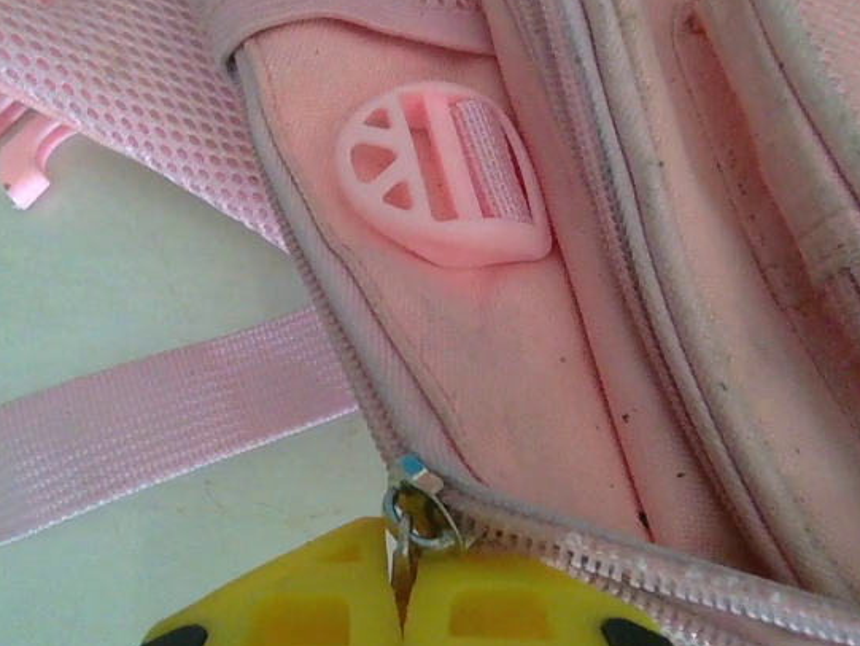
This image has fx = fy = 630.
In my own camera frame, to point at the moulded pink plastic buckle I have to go up.
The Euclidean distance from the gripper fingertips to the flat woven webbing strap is 7.8 cm.
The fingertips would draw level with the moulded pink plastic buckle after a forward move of 4.0 cm.
